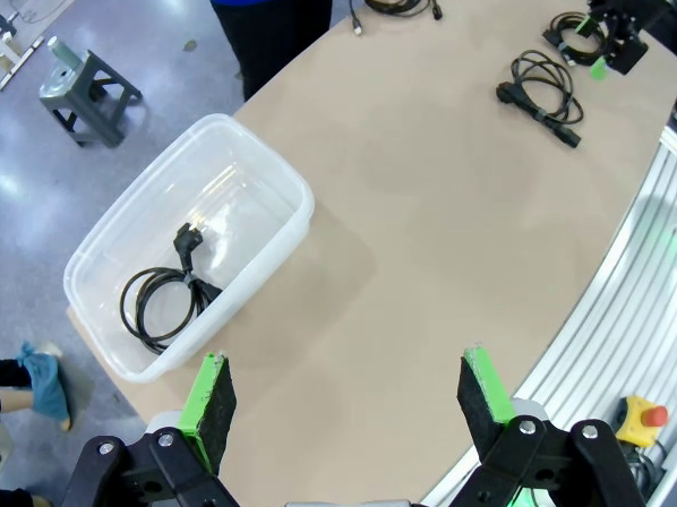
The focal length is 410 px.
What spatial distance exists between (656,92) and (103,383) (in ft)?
6.659

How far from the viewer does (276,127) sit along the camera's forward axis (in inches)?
24.91

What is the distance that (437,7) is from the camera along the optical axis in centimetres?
66.2

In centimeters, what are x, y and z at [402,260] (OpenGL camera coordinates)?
(8.7, -1.0, -55.6)

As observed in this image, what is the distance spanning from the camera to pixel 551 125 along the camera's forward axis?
0.571m

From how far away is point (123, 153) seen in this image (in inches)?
69.14

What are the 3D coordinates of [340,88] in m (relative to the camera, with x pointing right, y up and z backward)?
(0.002, 0.272, -0.641)

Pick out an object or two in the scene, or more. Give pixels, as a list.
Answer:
- clear plastic bin [267,168]

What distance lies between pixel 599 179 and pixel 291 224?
48.6 cm

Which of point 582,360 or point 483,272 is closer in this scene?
point 483,272

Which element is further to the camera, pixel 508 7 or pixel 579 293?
pixel 508 7

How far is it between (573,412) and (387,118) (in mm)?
596

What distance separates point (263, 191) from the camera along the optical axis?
59.4 centimetres

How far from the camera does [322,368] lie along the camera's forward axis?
529 mm

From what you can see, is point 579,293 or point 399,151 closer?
point 579,293

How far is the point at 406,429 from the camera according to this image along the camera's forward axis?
0.496 m

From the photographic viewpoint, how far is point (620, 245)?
2.181 feet

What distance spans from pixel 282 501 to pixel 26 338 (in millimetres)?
1817
